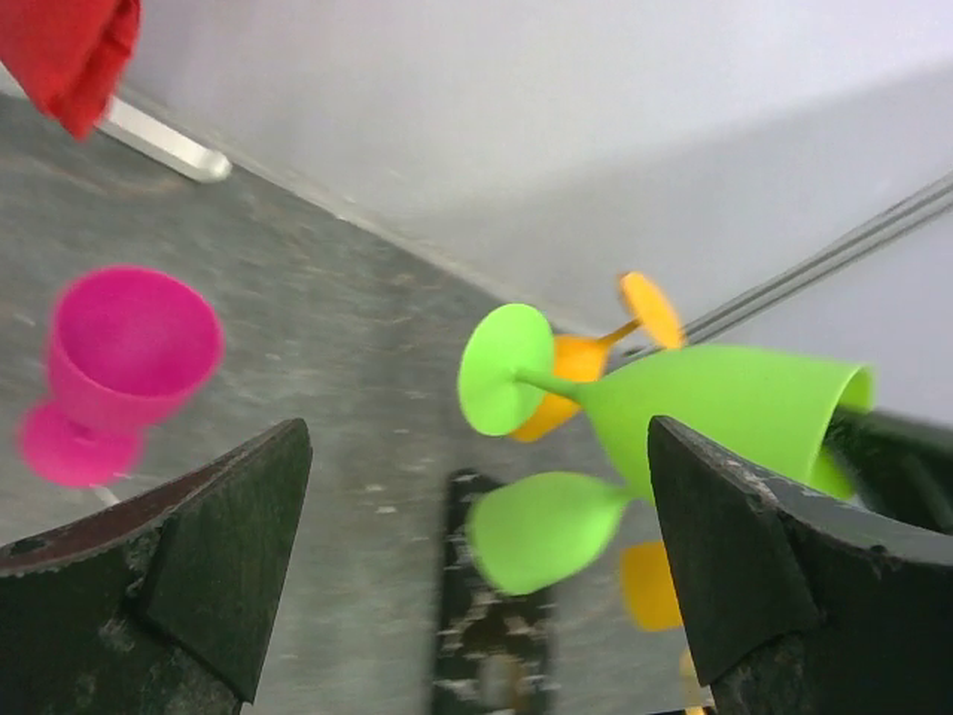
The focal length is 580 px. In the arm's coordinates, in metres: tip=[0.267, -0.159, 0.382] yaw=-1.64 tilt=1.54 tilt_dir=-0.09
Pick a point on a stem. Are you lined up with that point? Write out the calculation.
Stem: pixel (544, 380)
Going straight down, the gripper lands at: (124, 656)
Gap right in the image ≈ 0.102 m
Gap up in the image ≈ 0.101 m
Image right, in the arm's axes = (cos(yaw), sin(yaw)) = (cos(-1.64), sin(-1.64)) = (-0.069, -0.998)
Image up, in the arm's axes = (-sin(yaw), cos(yaw)) = (0.998, -0.069)
Move = gap right × image right + gap up × image up = 0.102 × (-0.069, -0.998) + 0.101 × (0.998, -0.069) = (0.094, -0.109) m
Goal = tip + move = (0.267, -0.159) + (0.094, -0.109) = (0.361, -0.268) m
Distance to move = √(0.094² + (-0.109)²) = 0.144 m
Lined up (within 0.02 m)? 0.144 ≥ 0.02, so no
